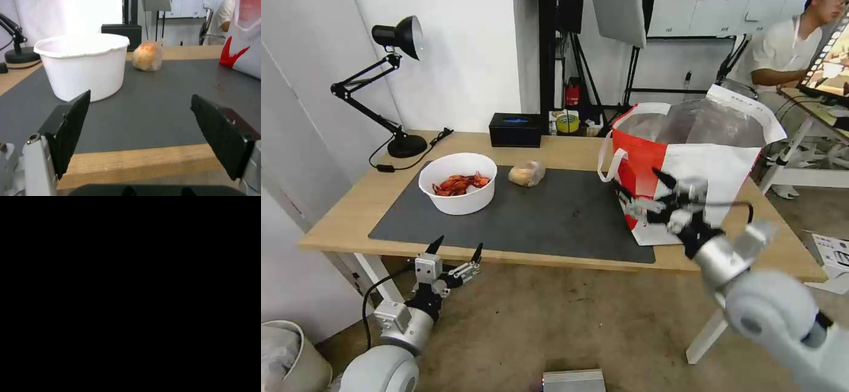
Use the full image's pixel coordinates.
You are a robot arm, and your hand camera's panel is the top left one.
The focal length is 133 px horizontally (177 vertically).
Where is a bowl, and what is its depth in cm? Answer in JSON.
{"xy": [84, 65], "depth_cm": 26.4}
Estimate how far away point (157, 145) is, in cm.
21.8
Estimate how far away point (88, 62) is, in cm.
26.4
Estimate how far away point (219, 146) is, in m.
0.10
